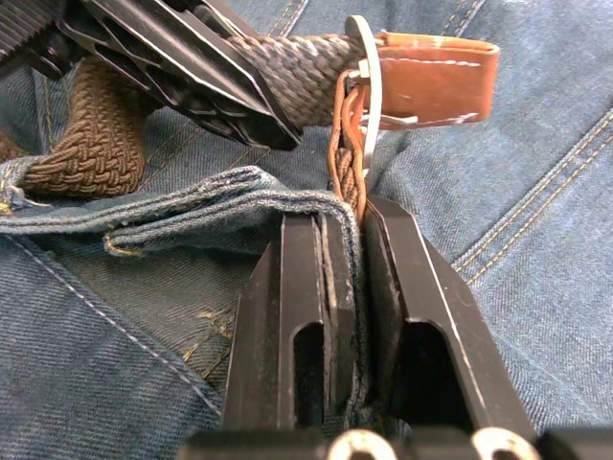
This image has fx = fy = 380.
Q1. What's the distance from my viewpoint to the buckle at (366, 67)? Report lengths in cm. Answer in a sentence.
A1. From where the picture was taken, the buckle at (366, 67) is about 9.2 centimeters away.

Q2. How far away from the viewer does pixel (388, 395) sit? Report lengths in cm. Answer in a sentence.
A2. From the lens, pixel (388, 395) is about 6.3 centimeters away.

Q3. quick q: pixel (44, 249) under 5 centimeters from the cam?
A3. no

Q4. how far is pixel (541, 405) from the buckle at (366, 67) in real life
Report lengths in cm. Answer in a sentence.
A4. Between the buckle at (366, 67) and pixel (541, 405), the distance is 9.7 centimeters.

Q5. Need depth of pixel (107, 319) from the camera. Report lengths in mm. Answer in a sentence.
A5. Measured from the camera, pixel (107, 319) is 92 millimeters away.

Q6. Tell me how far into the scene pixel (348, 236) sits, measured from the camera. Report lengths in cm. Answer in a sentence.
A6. From the lens, pixel (348, 236) is about 7.6 centimeters away.

